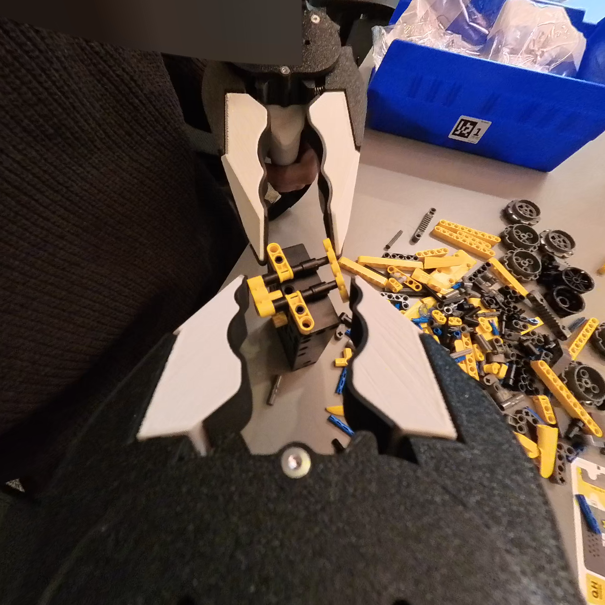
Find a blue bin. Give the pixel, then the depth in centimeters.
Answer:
(475, 98), 30.8 centimeters

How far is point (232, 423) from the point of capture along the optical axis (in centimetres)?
6.9

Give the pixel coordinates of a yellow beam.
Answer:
[334, 271]

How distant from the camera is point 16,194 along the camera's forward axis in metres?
0.134

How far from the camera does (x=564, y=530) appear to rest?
19.2 cm

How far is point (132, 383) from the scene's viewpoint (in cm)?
7.3

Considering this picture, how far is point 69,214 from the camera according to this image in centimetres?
15.6

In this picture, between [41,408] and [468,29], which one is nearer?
[41,408]

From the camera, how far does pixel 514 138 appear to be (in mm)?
336

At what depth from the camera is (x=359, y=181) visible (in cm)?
33.2

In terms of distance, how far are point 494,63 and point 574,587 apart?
1.365 ft

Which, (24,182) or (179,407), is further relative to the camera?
(24,182)

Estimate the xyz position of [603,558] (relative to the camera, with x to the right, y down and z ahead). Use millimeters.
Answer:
(221, 188, 186)

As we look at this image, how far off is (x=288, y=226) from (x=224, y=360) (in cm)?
23.9

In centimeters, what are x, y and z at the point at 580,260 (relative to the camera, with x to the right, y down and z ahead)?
(33.1, -5.0, 30.2)

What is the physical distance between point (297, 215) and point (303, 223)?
1.3cm

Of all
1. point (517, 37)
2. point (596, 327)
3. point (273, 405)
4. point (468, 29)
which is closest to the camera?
point (273, 405)

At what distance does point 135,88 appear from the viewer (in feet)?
0.568

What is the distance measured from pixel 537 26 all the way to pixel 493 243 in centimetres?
31.0
